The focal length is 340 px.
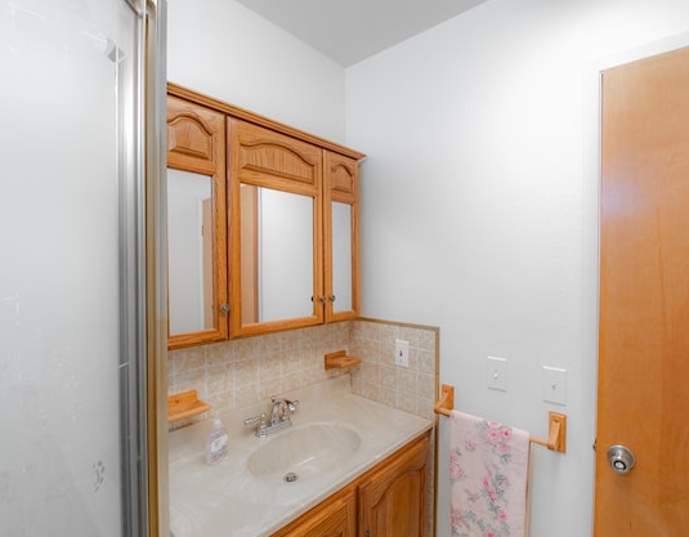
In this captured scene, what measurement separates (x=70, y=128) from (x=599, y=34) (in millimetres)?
1450

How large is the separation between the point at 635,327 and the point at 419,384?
0.84 meters

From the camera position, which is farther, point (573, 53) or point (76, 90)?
point (573, 53)

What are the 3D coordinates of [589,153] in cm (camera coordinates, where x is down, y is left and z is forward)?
(-38, -81, 106)

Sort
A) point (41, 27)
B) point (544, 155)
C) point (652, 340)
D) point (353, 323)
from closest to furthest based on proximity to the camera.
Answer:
point (41, 27) → point (652, 340) → point (544, 155) → point (353, 323)

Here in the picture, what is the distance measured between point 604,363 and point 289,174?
129 centimetres

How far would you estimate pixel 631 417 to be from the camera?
976mm

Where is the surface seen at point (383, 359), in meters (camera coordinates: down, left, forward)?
(0.45, -0.20, 1.65)

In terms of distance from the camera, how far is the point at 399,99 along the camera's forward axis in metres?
1.58

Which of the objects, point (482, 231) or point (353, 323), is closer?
point (482, 231)

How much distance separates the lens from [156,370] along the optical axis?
68 cm

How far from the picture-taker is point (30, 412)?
48 centimetres

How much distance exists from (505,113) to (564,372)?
97cm

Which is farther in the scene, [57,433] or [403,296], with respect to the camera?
[403,296]

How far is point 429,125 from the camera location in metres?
1.48

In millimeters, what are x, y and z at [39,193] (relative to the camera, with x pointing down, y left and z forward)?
(-103, 421, 495)

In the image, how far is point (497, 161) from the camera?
50.2 inches

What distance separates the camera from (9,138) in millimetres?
455

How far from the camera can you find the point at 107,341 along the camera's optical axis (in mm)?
615

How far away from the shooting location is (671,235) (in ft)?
2.99

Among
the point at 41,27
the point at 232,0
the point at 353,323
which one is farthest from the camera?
the point at 353,323

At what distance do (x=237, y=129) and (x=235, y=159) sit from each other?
0.34ft

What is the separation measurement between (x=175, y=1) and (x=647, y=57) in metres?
1.56
